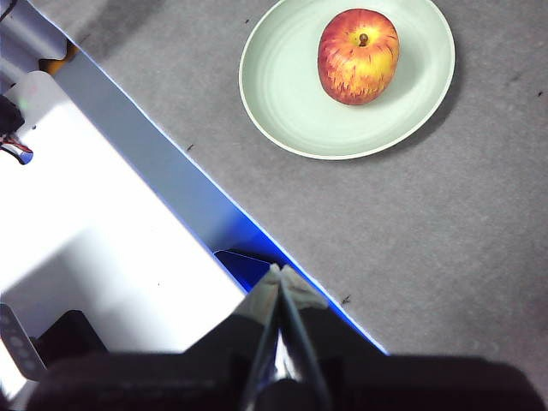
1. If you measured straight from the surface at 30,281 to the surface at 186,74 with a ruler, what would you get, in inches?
About 10.7 in, straight-line.
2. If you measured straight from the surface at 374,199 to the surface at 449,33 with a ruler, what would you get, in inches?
About 6.5 in, straight-line.
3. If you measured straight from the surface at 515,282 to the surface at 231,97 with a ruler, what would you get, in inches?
About 12.3 in, straight-line.
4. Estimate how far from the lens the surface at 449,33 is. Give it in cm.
34.9 cm.
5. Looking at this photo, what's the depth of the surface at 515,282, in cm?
About 30.3 cm.
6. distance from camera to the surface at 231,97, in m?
Looks like 0.409 m.
